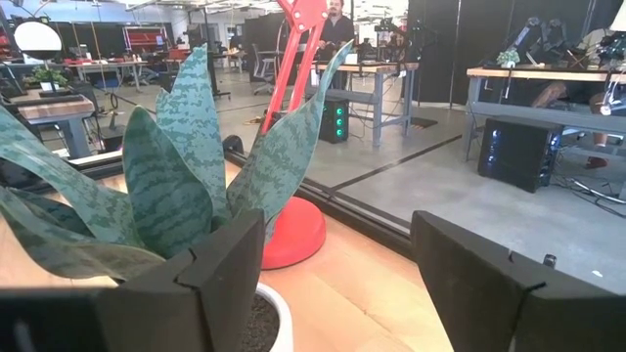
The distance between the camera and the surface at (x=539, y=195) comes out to 230 centimetres.
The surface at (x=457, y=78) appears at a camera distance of 397 centimetres.
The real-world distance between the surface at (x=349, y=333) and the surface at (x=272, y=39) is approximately 480 centimetres.
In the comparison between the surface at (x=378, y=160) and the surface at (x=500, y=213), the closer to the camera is the surface at (x=500, y=213).
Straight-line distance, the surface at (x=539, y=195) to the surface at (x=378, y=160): 131 centimetres.
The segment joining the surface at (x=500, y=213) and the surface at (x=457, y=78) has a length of 247 centimetres.
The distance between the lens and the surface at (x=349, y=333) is 28 centimetres.
